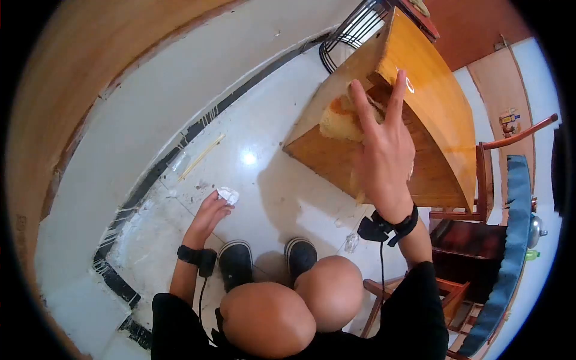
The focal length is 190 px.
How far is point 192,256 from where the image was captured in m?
0.354

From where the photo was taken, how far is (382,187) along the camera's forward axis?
0.206 m

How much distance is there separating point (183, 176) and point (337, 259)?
513 millimetres

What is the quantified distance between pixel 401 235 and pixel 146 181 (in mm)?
703

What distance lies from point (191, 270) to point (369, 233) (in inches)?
15.20

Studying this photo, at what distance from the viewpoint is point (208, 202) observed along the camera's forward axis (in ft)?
1.337

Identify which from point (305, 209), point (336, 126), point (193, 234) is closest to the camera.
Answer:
point (336, 126)

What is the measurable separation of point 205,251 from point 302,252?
32.5 centimetres

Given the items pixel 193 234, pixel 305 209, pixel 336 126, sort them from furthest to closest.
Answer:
pixel 305 209 → pixel 193 234 → pixel 336 126

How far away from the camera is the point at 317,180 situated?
27.21 inches

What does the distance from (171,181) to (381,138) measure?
1.951ft

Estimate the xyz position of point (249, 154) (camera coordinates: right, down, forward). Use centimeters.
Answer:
(-12.3, -5.6, 61.1)

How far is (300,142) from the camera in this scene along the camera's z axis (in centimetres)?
49.9

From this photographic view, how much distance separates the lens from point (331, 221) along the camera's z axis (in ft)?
2.260

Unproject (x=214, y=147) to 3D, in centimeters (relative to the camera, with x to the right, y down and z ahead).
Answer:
(-23.9, -7.6, 57.9)

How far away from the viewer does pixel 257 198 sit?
0.605 metres

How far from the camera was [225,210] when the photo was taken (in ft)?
1.458

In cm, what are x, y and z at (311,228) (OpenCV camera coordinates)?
(9.5, 21.1, 65.4)

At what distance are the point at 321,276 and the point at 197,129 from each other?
1.753 ft

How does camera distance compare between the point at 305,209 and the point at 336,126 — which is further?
the point at 305,209

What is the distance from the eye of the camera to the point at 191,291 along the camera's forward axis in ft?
1.060

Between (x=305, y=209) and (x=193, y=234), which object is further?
(x=305, y=209)
